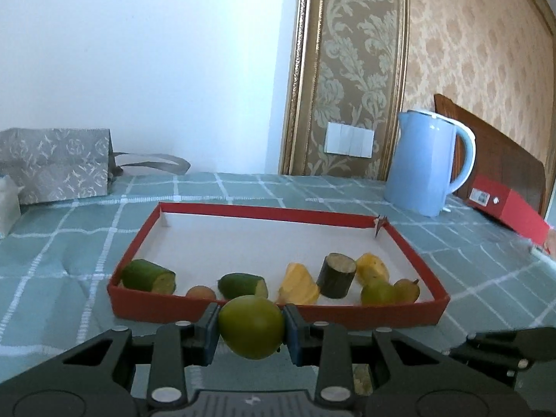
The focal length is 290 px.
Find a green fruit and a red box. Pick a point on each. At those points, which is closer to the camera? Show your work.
Green fruit: pixel (251, 324), depth ≈ 12.6 cm
Red box: pixel (490, 197), depth ≈ 61.8 cm
Compare the depths: 12.6 < 61.8
Closer: green fruit
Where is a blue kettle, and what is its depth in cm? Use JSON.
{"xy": [418, 185], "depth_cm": 55.4}
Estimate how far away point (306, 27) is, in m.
0.587
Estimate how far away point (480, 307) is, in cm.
27.8
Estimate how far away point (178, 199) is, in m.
0.477
